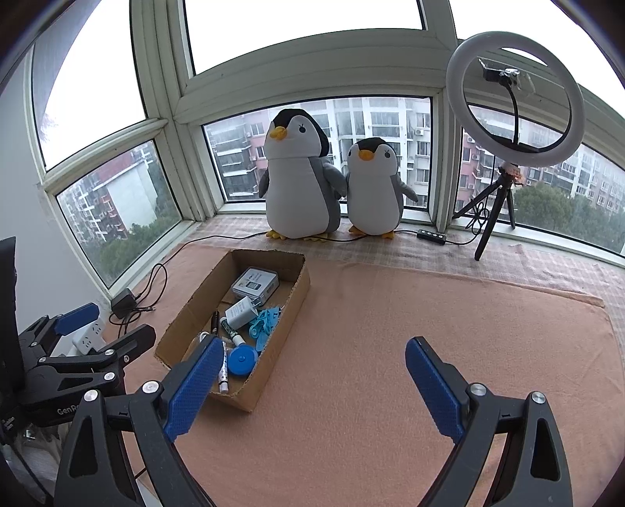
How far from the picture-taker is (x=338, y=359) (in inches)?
12.86

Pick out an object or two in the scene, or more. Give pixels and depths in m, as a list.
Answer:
- round blue tape measure (242, 360): 0.317 m
- shallow cardboard box (291, 304): 0.351 m
- tripod (498, 210): 0.375 m

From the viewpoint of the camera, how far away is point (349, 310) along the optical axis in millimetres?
392

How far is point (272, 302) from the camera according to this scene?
0.421 meters

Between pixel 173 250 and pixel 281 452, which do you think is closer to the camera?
pixel 281 452

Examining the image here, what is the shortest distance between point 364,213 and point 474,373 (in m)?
0.377

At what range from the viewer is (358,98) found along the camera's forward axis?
1.425ft

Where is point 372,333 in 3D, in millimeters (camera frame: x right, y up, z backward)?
(89, -96, -352)

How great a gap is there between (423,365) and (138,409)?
4.34 inches

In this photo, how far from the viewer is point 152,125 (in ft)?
1.565

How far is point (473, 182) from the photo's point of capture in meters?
0.453

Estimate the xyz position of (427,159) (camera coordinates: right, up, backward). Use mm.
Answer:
(266, 260, -479)

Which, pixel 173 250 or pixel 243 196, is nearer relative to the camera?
pixel 173 250

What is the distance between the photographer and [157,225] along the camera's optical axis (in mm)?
641

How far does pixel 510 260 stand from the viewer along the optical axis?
414 mm

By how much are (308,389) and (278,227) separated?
0.380 meters

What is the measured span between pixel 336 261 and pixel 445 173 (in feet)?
1.007

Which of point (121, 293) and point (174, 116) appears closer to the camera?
point (121, 293)
